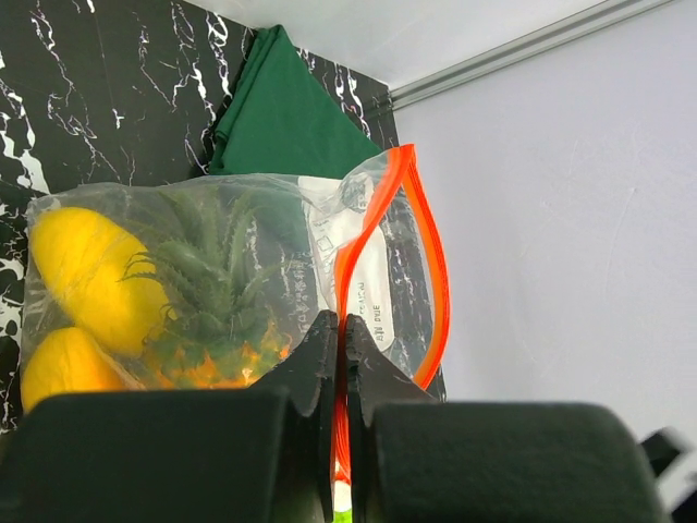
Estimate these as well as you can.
Query: What's the 3D distance pixel 440,82 to pixel 43,294? Roughly is fine.
Result: ~68 cm
Query: In three-dimensional space, how far apart are pixel 429,159 and pixel 533,147? Roughly is fine.
Result: ~18 cm
Query: Judging from the image, how far is pixel 424,26 from pixel 84,87? Roughly is fine.
Result: ~43 cm
Query: what depth is pixel 429,159 at
Roughly is fine.
Result: ~78 cm
Query: Quick one: depth of pixel 440,82? Roughly is fine.
Result: ~74 cm
